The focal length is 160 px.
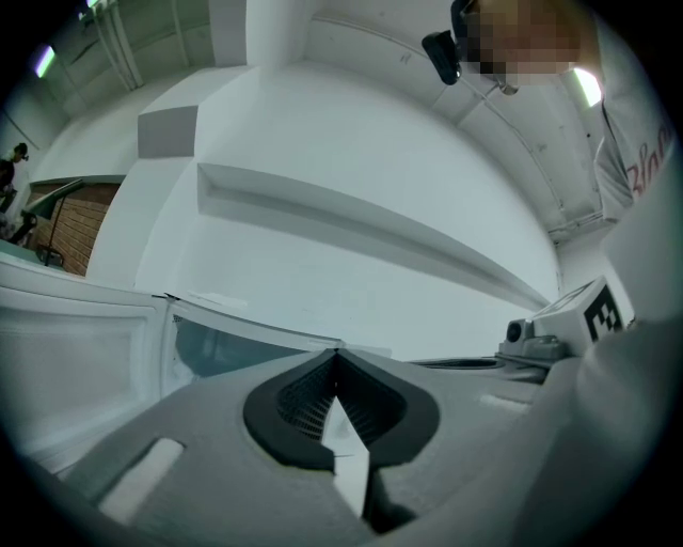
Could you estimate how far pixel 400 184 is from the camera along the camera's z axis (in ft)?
2.167

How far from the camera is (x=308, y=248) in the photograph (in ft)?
2.195

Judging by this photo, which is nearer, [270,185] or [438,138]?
[270,185]

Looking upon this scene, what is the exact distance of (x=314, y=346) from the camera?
27.6 centimetres

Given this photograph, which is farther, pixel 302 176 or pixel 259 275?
pixel 259 275

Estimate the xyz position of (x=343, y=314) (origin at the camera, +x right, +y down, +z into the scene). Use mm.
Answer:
(18, 182, 650)

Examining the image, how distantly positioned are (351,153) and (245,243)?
60.6 cm

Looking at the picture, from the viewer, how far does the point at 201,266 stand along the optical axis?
0.548 metres

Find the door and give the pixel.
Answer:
(76, 363)

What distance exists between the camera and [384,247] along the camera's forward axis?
757 millimetres

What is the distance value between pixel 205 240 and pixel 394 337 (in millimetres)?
936

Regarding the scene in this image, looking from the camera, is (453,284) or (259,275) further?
(453,284)

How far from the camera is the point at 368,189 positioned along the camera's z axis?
0.606 meters

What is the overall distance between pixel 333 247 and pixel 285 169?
0.371m

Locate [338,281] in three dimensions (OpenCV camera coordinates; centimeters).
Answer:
(0.0, 4.6, 67.3)

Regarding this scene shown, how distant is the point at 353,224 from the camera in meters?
0.740

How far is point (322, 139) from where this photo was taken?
2.012 feet

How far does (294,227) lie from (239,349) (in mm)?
518
